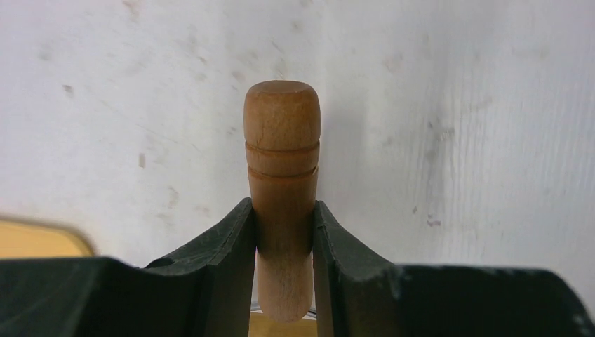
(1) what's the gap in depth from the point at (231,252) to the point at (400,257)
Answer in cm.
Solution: 14.0
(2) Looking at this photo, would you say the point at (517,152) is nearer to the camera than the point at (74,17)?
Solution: Yes
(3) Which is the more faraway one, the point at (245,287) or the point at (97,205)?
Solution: point at (97,205)
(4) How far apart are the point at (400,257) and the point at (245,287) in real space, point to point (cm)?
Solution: 15.7
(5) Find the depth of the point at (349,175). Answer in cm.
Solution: 22.4
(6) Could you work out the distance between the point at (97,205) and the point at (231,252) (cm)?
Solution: 25.3
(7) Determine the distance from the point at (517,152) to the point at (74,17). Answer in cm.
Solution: 35.7
